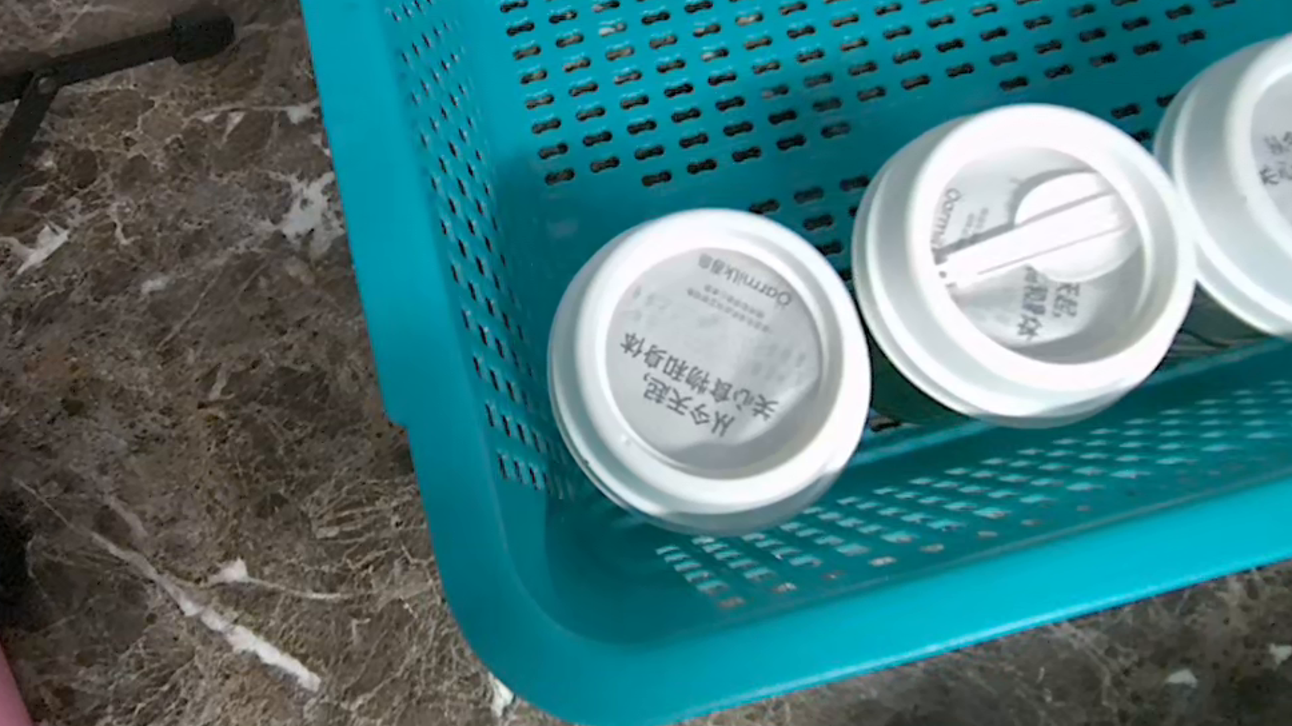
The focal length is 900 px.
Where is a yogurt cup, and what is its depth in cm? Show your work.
Position in the image: (712, 339)
Endpoints: (709, 210), (709, 534)
Apparent size = 534 - 210 = 324 px
Real size: about 6.8 cm
Distance = focal length * real size / apparent size = 900 * 6.8 / 324 = 18.9 cm
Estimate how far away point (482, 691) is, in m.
0.262
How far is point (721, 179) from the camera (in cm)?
29.1
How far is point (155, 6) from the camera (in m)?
0.321
